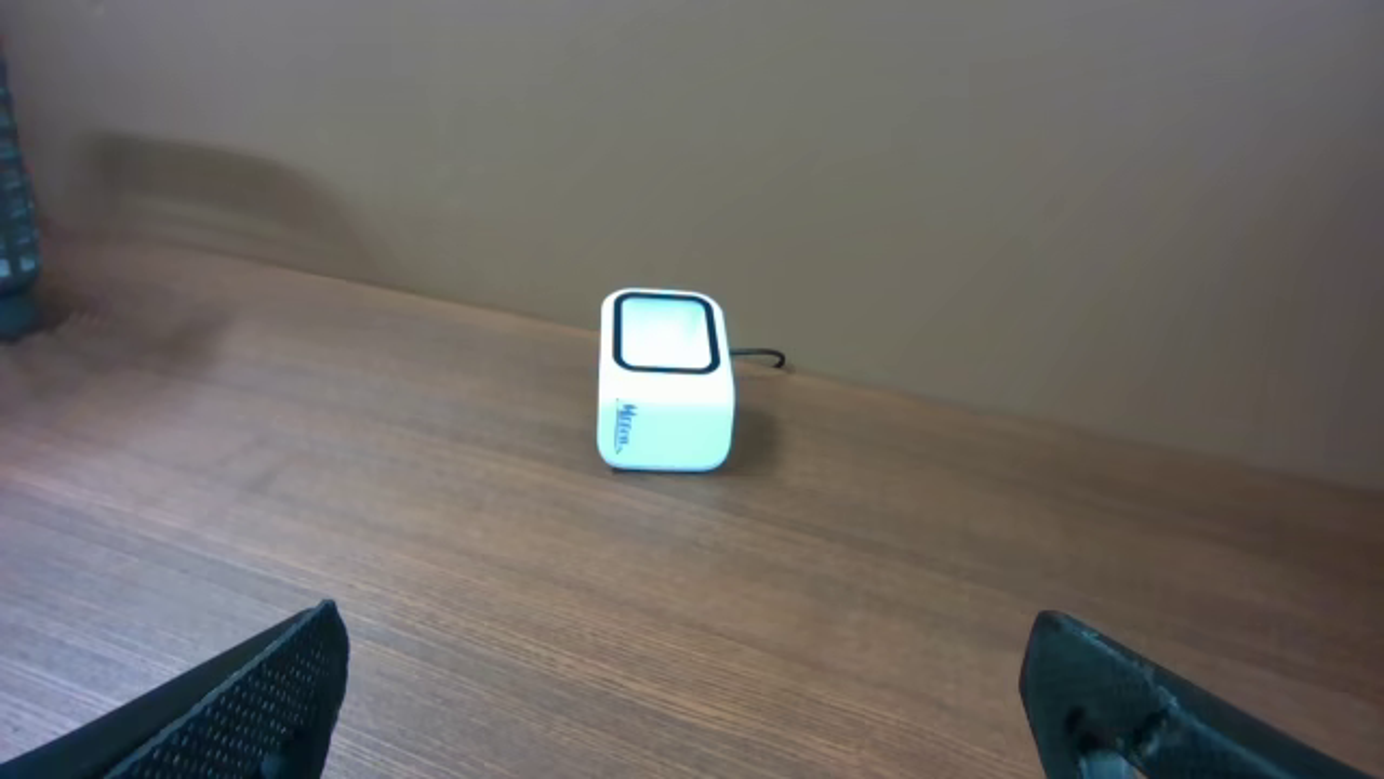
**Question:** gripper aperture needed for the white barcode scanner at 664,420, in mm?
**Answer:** My estimate is 87 millimeters.

